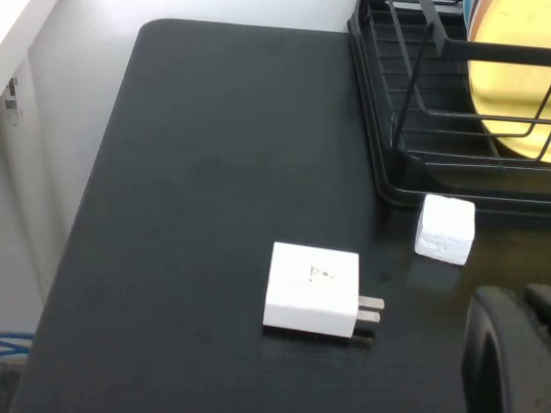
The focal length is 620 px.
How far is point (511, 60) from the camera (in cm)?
39.2
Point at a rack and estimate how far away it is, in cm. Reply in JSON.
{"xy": [430, 143], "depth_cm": 51.5}
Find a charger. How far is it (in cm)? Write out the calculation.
Location: (312, 292)
Opposite edges: (320, 333), (332, 250)
Apparent span = √((332 − 320)² + (333 − 250)²) = 84 px
Actual span ≈ 5.2 cm
Depth = focal length × actual span ÷ apparent span = 620 × 5.2 ÷ 84 = 38.4 cm
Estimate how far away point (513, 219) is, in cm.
46.7
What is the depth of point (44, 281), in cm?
91.6
